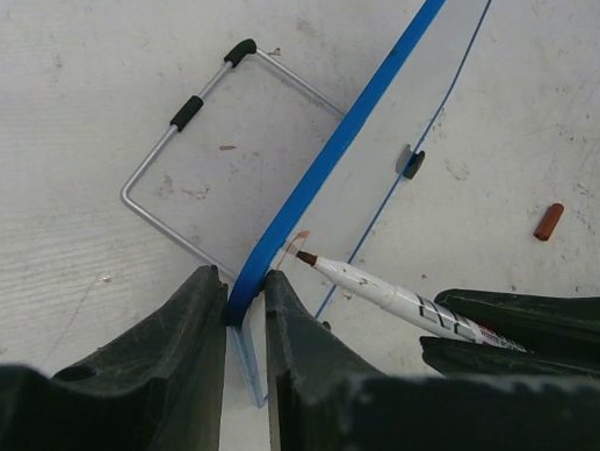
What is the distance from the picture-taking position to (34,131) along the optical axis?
30.3cm

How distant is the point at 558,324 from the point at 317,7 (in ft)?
1.096

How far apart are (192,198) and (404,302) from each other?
8.06 inches

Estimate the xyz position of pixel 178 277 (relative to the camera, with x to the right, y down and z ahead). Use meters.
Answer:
(-0.080, 0.034, 0.325)

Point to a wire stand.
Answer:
[175, 123]

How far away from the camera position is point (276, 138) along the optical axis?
0.377 metres

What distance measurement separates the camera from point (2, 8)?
30.9 cm

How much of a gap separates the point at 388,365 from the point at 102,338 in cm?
20.6

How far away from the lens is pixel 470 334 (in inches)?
6.95

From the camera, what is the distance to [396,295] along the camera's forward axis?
0.171 m

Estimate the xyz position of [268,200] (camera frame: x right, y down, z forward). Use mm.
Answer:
(-23, -18, 363)

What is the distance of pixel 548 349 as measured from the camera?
17.8 cm

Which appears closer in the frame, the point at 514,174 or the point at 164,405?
the point at 164,405

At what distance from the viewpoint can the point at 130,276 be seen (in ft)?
1.022

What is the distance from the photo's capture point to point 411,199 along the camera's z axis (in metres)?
0.419

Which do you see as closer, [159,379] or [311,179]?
[159,379]

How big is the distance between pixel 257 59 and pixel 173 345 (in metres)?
0.333

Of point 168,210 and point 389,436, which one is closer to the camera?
point 389,436
